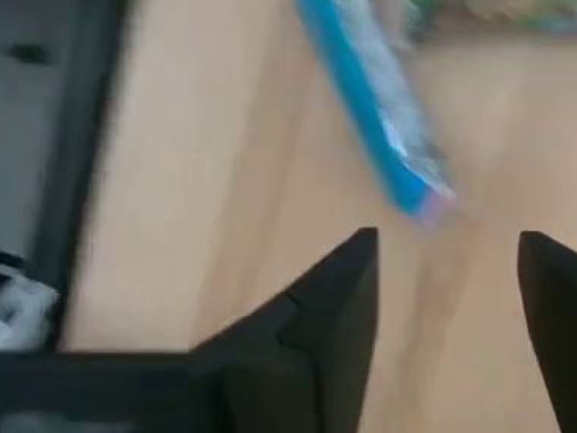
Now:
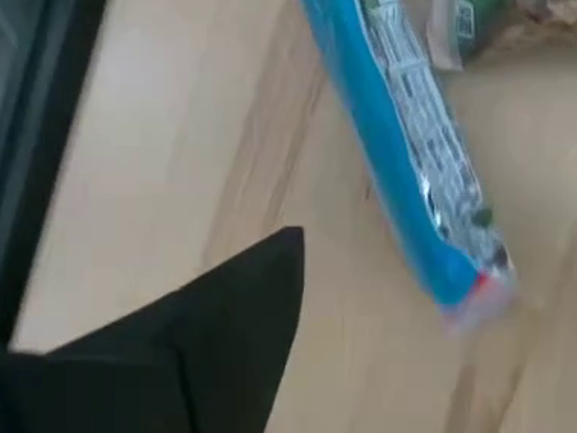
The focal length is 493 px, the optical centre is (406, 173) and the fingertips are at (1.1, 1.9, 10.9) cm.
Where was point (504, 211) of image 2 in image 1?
[446, 150]
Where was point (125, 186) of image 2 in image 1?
[163, 148]
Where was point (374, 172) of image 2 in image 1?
[354, 123]
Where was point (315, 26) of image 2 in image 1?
[305, 21]
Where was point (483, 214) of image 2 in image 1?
[432, 150]
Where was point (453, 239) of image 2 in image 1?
[411, 165]
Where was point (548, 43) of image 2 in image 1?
[468, 27]
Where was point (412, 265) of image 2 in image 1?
[384, 186]
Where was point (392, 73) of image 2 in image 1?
[362, 51]
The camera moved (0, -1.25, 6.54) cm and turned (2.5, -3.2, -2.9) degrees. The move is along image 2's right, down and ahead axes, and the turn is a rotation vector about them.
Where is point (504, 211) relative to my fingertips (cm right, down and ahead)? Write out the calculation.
In image 1: (446, 150)
Lens distortion: small
Corrected for the turn = (446, 150) rotated by (-2.5, 3.2, 2.9) degrees = (474, 174)
Disparity in y = 174 − 211 = -37 px
Pixels from centre = 174 − 173 = 1 px
Depth = (focal length × move down − pixels from centre × move ahead) ÷ disparity = (493 × (-1.25) − 1 × 6.54) ÷ (-37) = (-616.25 − 6.54) ÷ (-37) = -622.79 ÷ (-37) = 16.8 cm
Right of the camera = (x − centre x) × depth ÷ focal length = (504 − 406) × 16.8 ÷ 493 = 3.3 cm
Down from the camera = (y − centre y) × depth ÷ focal length = (211 − 173) × 16.8 ÷ 493 = 1.3 cm
From the fingertips = (right, down, depth) − fingertips = (3.3, 1.3, 16.8) − (1.1, 1.9, 10.9) = (2.2, -0.6, 5.9) cm
If I closed now, would that point be between the fingertips? no
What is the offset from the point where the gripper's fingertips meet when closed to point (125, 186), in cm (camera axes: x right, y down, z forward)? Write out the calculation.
In image 1: (163, 148)
Lens distortion: small
Corrected for the turn = (163, 148) rotated by (-2.5, 3.2, 2.9) degrees = (198, 159)
Disparity in x = 198 − 125 = 73 px
Pixels from centre = 198 − 406 = -208 px
Depth = (focal length × move right − pixels from centre × move ahead) ÷ disparity = (493 × 0 − (-208) × 6.54) ÷ 73 = (0 − (-1360.32)) ÷ 73 = 1360.32 ÷ 73 = 18.6 cm
Right of the camera = (x − centre x) × depth ÷ focal length = (125 − 406) × 18.6 ÷ 493 = -10.6 cm
Down from the camera = (y − centre y) × depth ÷ focal length = (186 − 173) × 18.6 ÷ 493 = 0.5 cm
From the fingertips = (right, down, depth) − fingertips = (-10.6, 0.5, 18.6) − (1.1, 1.9, 10.9) = (-11.7, -1.4, 7.7) cm
If I closed now, would that point be between the fingertips? no
